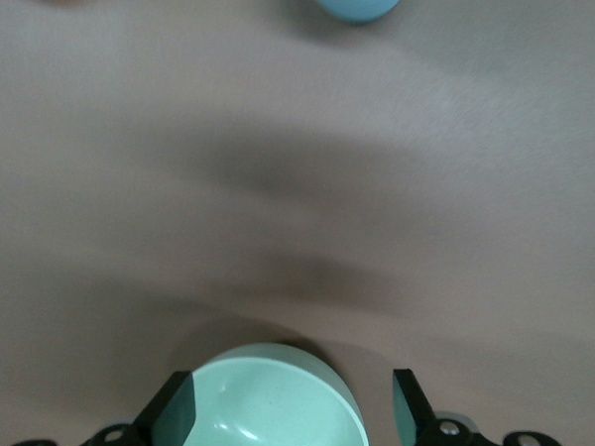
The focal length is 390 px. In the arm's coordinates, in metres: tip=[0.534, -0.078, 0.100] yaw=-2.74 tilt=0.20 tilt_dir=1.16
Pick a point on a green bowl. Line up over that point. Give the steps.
Green bowl: at (276, 411)
Going straight down, the gripper lands at: (324, 289)
Error right in the image ≈ -0.037 m
Error up in the image ≈ -0.100 m
Image right, in the arm's axes = (cos(yaw), sin(yaw)) = (cos(-2.74), sin(-2.74)) = (-0.920, -0.391)
Image up, in the arm's axes = (-sin(yaw), cos(yaw)) = (0.391, -0.920)
Move = error right × image right + error up × image up = -0.037 × (-0.920, -0.391) + (-0.100) × (0.391, -0.920) = (-0.005, 0.106) m
Goal = tip + move = (0.534, -0.078) + (-0.005, 0.106) = (0.529, 0.028) m
Length of the move = √((-0.005)² + 0.106²) = 0.106 m
Already lined up (within 0.02 m)? 0.106 ≥ 0.02, so no
